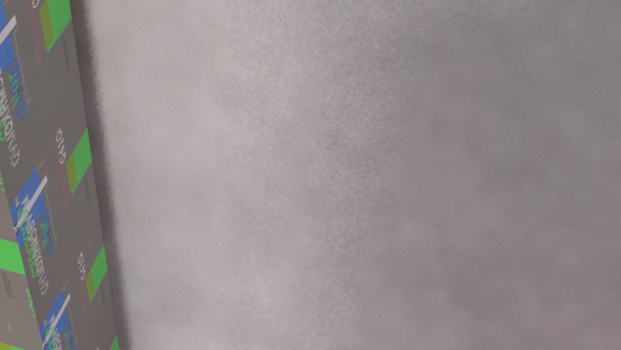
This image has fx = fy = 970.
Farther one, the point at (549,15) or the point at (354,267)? the point at (354,267)
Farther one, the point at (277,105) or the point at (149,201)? the point at (149,201)
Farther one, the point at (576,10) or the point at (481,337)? the point at (481,337)
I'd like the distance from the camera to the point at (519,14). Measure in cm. ~24.4 centimeters
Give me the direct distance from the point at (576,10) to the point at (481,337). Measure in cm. ~14.2 centimeters
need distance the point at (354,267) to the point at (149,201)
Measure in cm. ~8.3 centimeters
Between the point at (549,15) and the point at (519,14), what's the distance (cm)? ~0.7 centimeters
